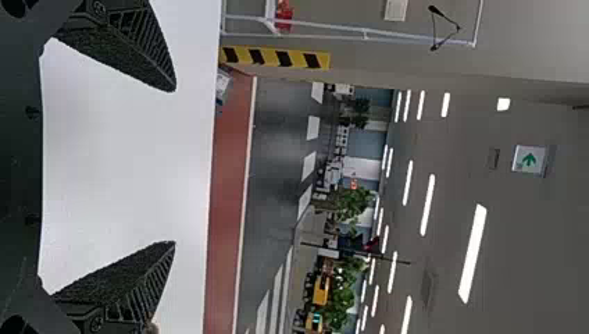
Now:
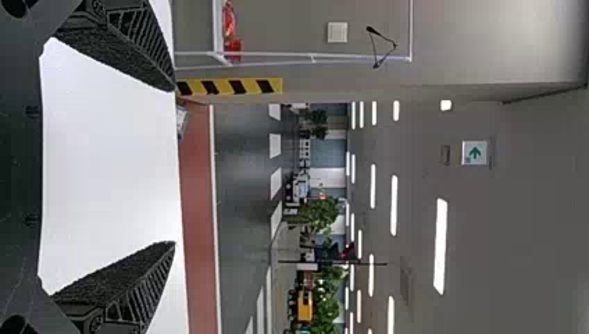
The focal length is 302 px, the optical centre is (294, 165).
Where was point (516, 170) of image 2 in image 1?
[575, 184]
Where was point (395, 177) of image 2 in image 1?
[433, 176]
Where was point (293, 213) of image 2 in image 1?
[322, 198]
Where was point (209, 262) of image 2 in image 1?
[234, 231]
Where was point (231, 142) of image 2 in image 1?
[270, 118]
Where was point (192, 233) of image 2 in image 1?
[220, 200]
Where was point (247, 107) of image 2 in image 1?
[291, 84]
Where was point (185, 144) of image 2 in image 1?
[225, 111]
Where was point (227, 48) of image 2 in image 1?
[278, 15]
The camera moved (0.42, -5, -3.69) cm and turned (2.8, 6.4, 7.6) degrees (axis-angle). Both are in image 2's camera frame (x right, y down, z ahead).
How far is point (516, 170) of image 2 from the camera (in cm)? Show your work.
Match in image 1: (575, 184)
Lens distortion: small
With the camera's turn undone = (575, 184) rotated by (-2.8, -6.4, -7.6) degrees = (519, 164)
Disparity in y = 164 - 170 = -6 px, too small to triangulate
Depth by eye ≈ 248.1 cm
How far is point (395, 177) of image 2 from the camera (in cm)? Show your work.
Match in image 1: (433, 176)
Lens distortion: small
With the camera's turn undone = (433, 176) rotated by (-2.8, -6.4, -7.6) degrees = (395, 174)
Disparity in y = 174 - 177 = -3 px, too small to triangulate
Depth by eye ≈ 636.5 cm
